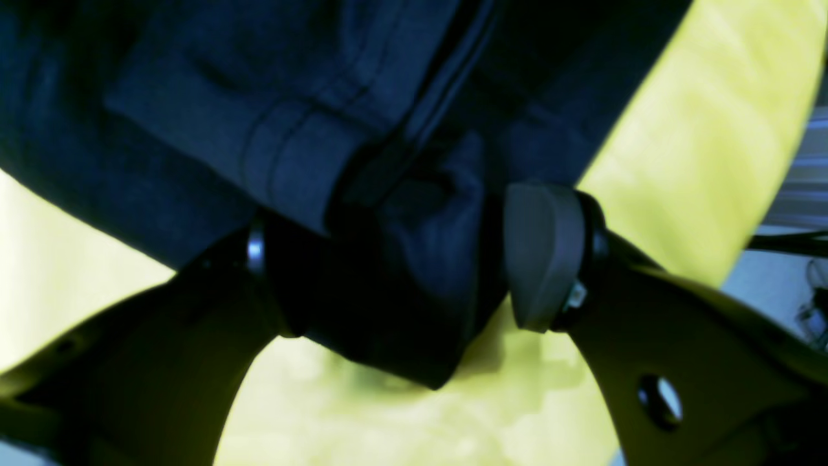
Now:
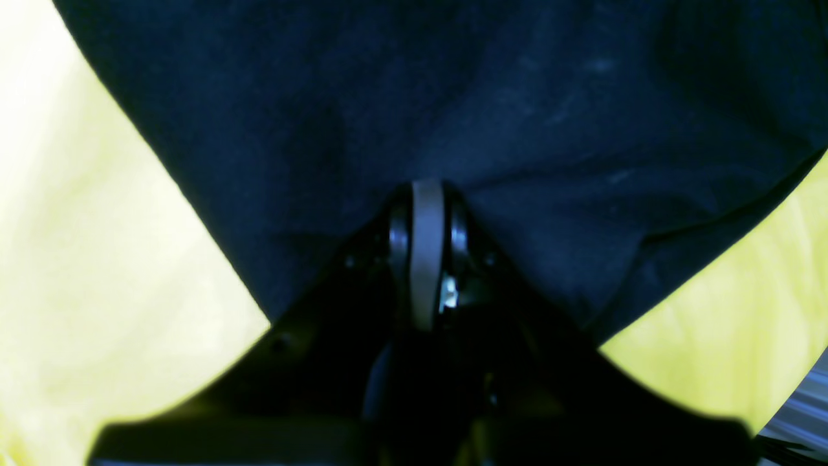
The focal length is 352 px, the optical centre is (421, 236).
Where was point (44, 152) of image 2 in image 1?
[26, 262]
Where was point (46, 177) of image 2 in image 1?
[39, 281]
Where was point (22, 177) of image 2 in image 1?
[21, 288]
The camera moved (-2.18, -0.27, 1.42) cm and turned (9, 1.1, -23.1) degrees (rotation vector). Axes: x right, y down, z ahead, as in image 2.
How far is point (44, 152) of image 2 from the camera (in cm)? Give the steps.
Match in image 1: (26, 262)
Lens distortion: too large to triangulate
Depth: about 10.6 cm
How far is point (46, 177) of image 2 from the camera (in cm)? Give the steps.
Match in image 1: (39, 281)
Lens distortion: too large to triangulate
Depth: about 10.7 cm
